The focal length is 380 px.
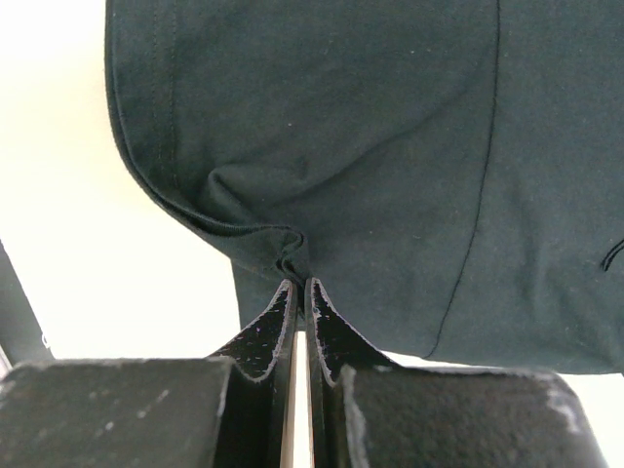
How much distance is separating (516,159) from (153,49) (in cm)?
17.0

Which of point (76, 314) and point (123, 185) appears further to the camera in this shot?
point (76, 314)

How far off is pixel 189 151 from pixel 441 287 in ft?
0.49

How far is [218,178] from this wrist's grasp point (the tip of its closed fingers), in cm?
6.5

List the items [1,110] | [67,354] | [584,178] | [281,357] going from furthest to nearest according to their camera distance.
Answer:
[67,354] → [584,178] → [1,110] → [281,357]

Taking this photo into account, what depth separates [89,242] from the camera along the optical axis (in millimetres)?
186

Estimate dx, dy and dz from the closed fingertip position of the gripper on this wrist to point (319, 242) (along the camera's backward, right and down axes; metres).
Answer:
(-0.047, 0.007, -0.018)

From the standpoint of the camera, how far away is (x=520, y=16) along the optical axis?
0.16 meters

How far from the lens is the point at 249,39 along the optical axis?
0.15 m

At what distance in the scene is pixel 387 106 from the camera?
0.17 meters

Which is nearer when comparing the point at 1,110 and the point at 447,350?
the point at 1,110

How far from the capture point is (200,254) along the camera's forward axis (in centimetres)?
19.5

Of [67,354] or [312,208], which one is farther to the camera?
[67,354]

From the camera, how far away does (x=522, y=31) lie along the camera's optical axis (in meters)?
0.16

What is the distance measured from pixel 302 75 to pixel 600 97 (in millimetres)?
138

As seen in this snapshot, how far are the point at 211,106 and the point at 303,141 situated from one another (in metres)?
0.04

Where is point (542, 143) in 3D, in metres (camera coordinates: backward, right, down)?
(-0.183, 0.112, -0.045)

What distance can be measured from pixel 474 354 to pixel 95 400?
9.84 inches

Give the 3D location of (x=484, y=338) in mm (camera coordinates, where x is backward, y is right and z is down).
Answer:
(-234, 106, 63)

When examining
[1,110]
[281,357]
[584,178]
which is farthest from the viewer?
[584,178]

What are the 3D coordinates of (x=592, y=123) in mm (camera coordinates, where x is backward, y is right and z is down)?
(-181, 134, -55)

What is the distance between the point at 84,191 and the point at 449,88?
17.1 centimetres

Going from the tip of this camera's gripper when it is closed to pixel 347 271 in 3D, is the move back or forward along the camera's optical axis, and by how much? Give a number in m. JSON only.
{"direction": "forward", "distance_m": 0.055}

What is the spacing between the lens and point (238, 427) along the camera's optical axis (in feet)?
0.12

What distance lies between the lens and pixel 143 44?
0.15 m

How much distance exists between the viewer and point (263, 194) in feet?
0.59

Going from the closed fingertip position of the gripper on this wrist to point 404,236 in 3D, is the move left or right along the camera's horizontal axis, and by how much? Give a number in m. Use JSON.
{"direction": "right", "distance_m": 0.052}
